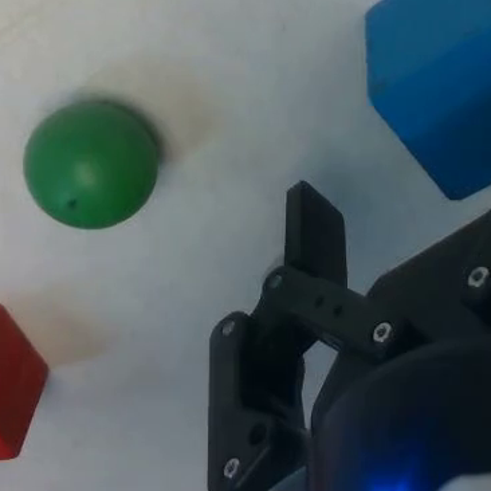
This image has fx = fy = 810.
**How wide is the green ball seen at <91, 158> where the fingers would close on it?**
About 44 millimetres

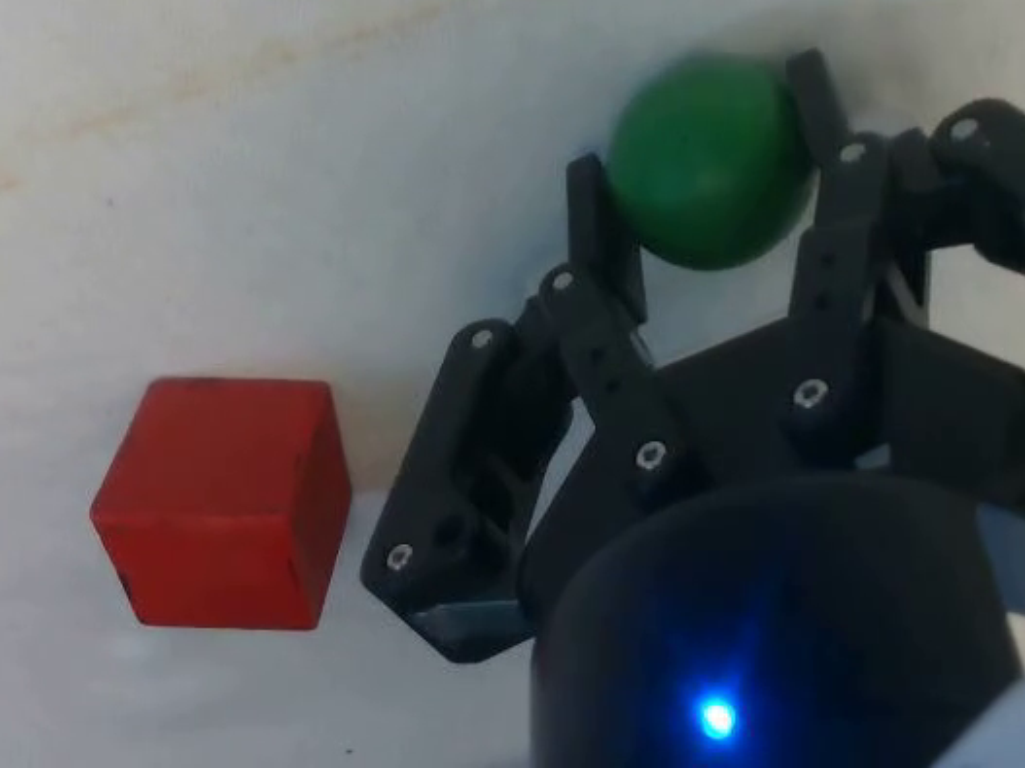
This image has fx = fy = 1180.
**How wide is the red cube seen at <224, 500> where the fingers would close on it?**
About 73 millimetres

